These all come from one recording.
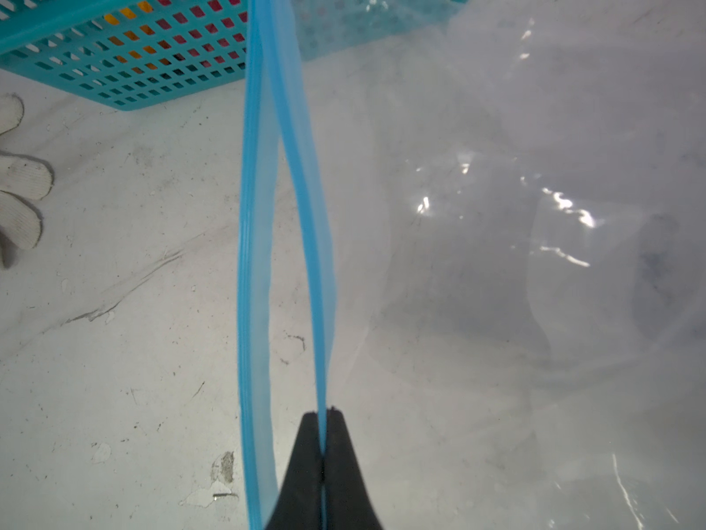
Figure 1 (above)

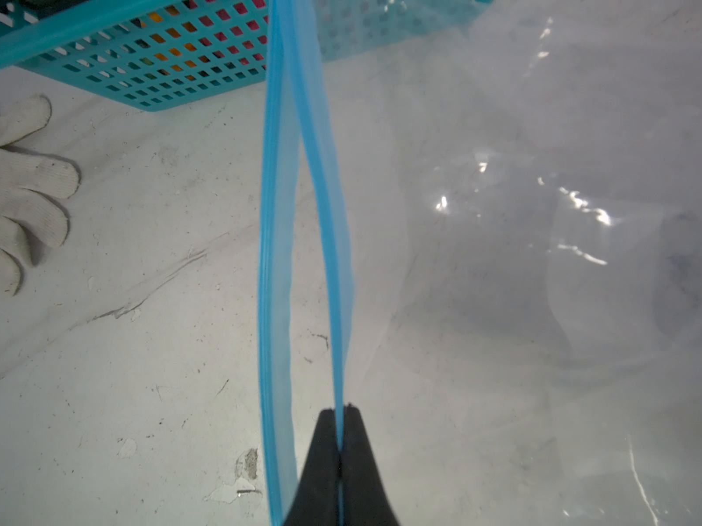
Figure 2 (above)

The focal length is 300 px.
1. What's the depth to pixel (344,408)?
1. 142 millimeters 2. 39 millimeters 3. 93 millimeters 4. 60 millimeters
3.
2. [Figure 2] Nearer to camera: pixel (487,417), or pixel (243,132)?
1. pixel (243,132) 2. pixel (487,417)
2.
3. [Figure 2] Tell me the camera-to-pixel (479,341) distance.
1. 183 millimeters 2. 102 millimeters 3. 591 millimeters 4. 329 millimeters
1.
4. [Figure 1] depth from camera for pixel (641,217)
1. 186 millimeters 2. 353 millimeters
1.
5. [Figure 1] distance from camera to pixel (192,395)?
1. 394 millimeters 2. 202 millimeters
2.
